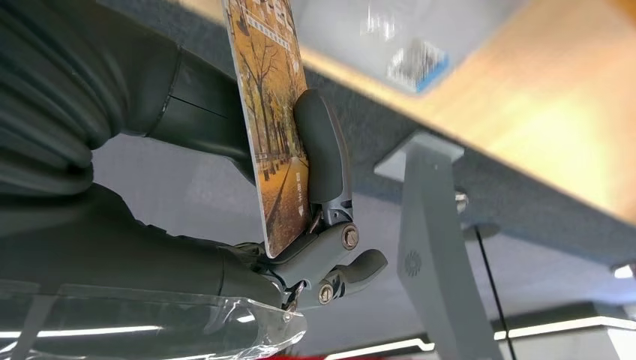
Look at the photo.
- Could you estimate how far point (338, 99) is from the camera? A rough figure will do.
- 1.3 m.
